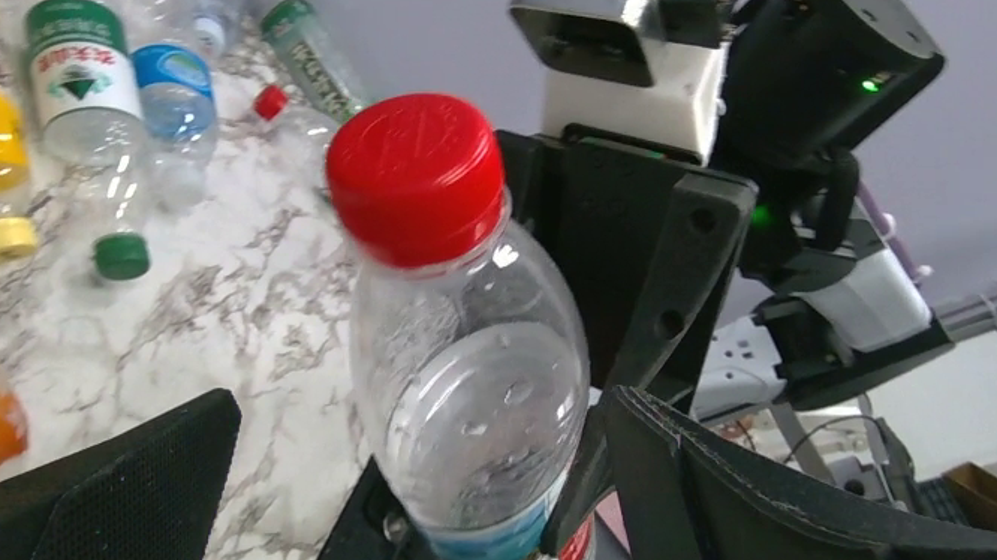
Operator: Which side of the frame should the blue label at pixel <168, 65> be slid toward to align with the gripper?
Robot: right
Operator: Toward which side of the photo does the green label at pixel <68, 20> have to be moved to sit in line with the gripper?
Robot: right
